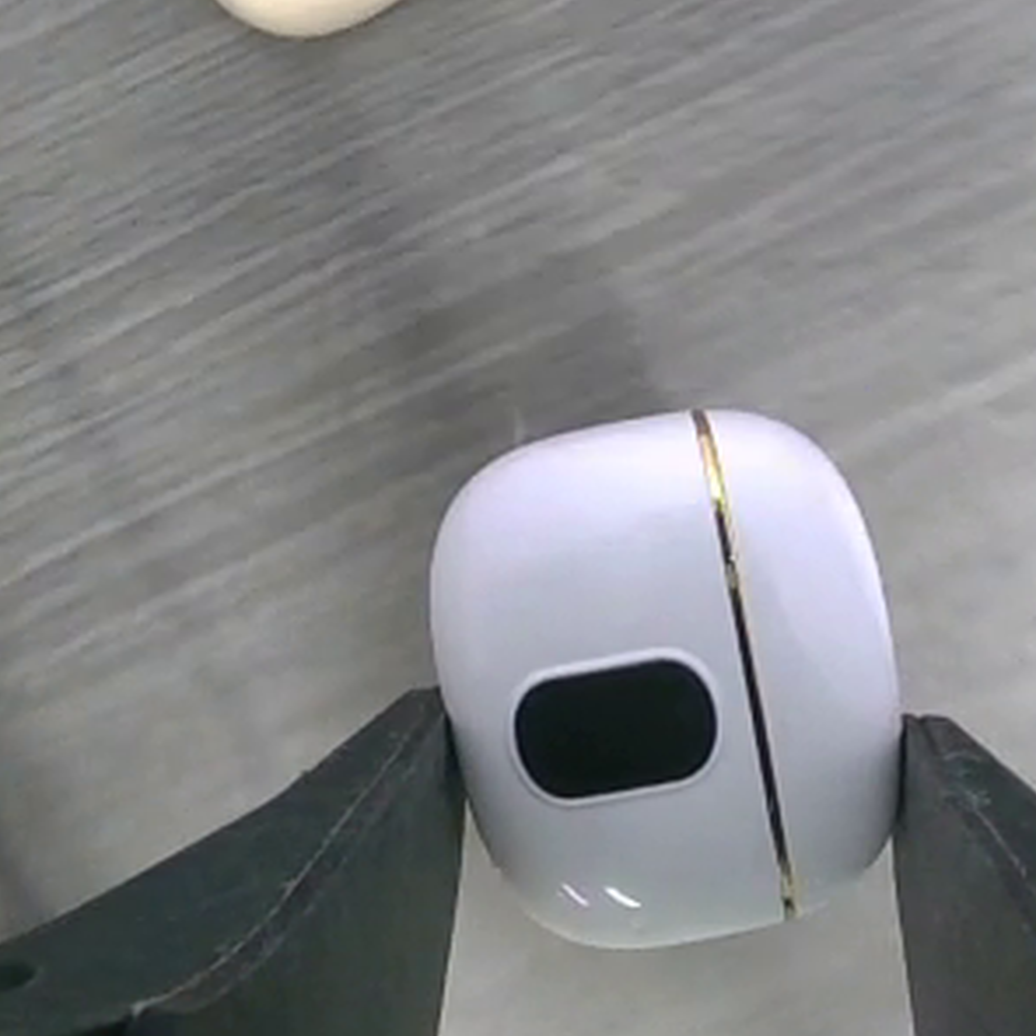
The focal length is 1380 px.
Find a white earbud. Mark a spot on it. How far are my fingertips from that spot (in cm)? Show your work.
Where the fingertips would meet: at (676, 752), depth: about 14.9 cm
White earbud: at (663, 624), depth: about 12.6 cm
Forward = object depth - fingertip depth = 12.6 - 14.9 = -2.3 cm
Right of the fingertips: about -0.1 cm
Down from the fingertips: about -1.4 cm
Total distance = sqrt(forward^2 + right^2 + down^2) = sqrt((-2.3)^2 + (-0.1)^2 + (-1.4)^2) = 2.7 cm
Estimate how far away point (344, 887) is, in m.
0.095
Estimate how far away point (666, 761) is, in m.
0.128
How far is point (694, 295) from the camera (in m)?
0.194
